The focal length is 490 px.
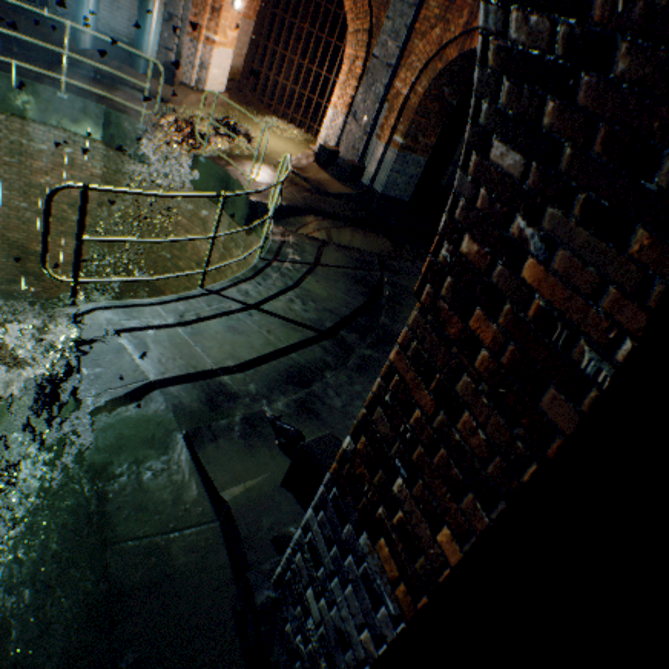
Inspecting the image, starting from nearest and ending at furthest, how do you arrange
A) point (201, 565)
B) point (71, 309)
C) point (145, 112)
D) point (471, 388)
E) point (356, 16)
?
point (471, 388), point (201, 565), point (71, 309), point (145, 112), point (356, 16)

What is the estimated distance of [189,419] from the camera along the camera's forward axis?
439cm

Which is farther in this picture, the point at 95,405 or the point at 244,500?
the point at 95,405

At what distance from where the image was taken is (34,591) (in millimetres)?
3117

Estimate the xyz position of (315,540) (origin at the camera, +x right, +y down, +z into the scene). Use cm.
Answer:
(-9, 109, 258)

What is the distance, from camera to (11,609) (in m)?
3.00

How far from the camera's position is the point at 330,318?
22.1 ft

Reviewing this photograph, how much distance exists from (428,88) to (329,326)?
6830mm

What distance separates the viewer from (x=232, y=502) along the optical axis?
11.6 feet

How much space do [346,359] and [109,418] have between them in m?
2.72

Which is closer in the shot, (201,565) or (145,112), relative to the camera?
(201,565)

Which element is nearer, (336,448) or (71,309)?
(336,448)

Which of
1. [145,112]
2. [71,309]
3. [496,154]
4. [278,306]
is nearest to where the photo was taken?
[496,154]

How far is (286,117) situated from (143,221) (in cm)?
750

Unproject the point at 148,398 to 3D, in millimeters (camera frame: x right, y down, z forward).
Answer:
(-1604, 564, 4463)

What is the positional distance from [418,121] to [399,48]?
1503mm

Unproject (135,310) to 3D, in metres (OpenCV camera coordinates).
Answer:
(-2.04, -0.24, 5.38)

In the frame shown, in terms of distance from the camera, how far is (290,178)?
37.0 ft

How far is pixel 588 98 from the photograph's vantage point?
3.47ft

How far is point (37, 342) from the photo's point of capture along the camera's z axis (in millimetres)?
13600

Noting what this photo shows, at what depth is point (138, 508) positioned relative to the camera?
362 cm

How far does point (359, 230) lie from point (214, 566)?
8479 millimetres

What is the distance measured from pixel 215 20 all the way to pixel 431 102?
19.2ft
